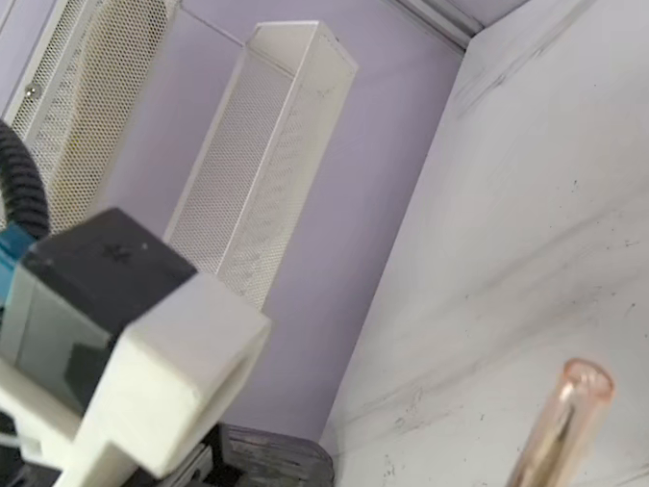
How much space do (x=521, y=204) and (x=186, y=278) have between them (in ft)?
1.449

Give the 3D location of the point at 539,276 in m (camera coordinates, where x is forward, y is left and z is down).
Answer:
(0.467, -0.161, 0.024)

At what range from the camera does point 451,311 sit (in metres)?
0.564

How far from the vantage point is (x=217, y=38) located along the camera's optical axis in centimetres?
73.6

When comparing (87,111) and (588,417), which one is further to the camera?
(87,111)

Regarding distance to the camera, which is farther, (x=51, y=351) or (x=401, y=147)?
(x=401, y=147)

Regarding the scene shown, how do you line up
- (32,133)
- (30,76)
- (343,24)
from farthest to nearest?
(343,24), (30,76), (32,133)

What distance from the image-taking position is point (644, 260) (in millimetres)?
378

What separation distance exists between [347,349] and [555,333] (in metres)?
0.370

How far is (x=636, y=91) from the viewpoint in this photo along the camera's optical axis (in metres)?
0.458

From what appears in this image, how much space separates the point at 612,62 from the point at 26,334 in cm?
48.8

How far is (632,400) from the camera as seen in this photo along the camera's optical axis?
33.9 centimetres

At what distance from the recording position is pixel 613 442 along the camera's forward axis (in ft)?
1.103

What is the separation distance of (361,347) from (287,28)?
1.021ft

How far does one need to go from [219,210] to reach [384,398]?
0.240 meters

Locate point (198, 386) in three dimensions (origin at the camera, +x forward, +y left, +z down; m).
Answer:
(0.124, 0.024, 0.026)

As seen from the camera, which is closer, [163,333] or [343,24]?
[163,333]

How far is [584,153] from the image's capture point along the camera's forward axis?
484mm

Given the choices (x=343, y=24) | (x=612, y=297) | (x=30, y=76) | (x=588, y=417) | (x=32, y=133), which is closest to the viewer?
(x=588, y=417)

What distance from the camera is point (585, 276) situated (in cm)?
42.2

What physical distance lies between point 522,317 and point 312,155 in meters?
0.264

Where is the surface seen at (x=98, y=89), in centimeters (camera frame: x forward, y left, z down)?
(57.0, 18.2, -11.3)

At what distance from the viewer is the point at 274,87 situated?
67.7 centimetres
